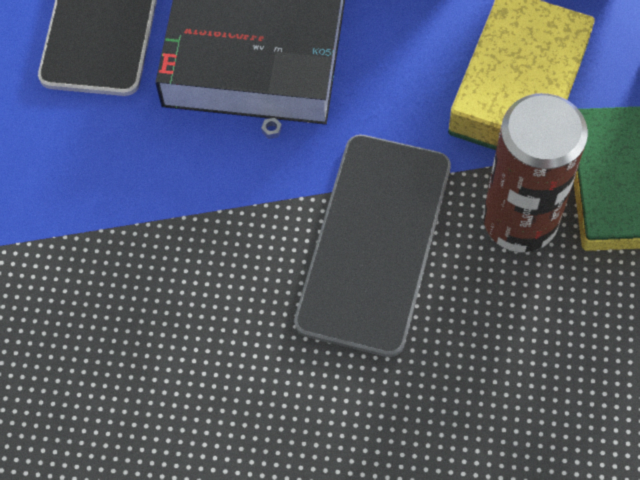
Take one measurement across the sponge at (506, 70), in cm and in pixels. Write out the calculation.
True size ≈ 7.4 cm
Opposite edges: (472, 58), (569, 93)
Size in pixels = √((569 − 472)² + (93 − 58)²) = 103 px
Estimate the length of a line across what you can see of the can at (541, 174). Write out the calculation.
True size ≈ 5.1 cm
Opposite edges: (493, 163), (572, 182)
Size in pixels = √((572 − 493)² + (182 − 163)²) = 81 px
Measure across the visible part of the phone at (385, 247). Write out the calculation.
True size ≈ 7.5 cm
Opposite edges: (321, 231), (426, 258)
Size in pixels = √((426 − 321)² + (258 − 231)²) = 108 px
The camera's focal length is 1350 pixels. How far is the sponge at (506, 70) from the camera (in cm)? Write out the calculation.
Distance from the camera = focal length × true size / size in pixels = 1350 × 7.4 / 103 = 97.0 cm
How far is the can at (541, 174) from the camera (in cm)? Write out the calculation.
Distance from the camera = focal length × true size / size in pixels = 1350 × 5.1 / 81 = 85.0 cm
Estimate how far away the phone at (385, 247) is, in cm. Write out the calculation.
Distance from the camera = focal length × true size / size in pixels = 1350 × 7.5 / 108 = 93.8 cm
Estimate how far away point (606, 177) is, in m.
0.941
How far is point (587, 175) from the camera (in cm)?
94.2
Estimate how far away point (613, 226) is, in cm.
92.5
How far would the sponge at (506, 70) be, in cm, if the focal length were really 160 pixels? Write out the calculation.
Distance from the camera = focal length × true size / size in pixels = 160 × 7.4 / 103 = 11.5 cm
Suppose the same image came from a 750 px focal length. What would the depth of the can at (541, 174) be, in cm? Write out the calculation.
Distance from the camera = focal length × true size / size in pixels = 750 × 5.1 / 81 = 47.2 cm
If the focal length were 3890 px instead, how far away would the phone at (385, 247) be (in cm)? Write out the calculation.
Distance from the camera = focal length × true size / size in pixels = 3890 × 7.5 / 108 = 270.1 cm
